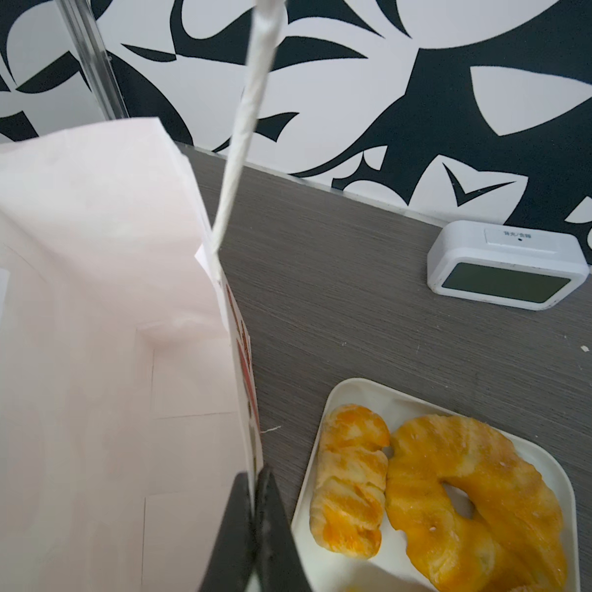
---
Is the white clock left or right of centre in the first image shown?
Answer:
Right.
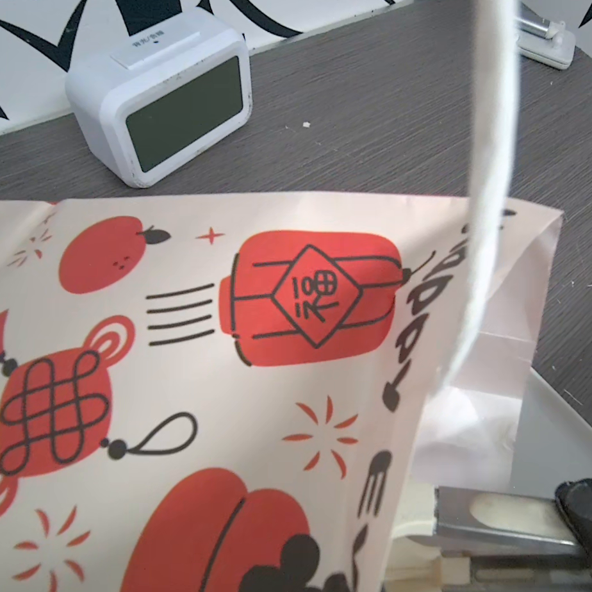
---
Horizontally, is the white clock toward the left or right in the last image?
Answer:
Left.
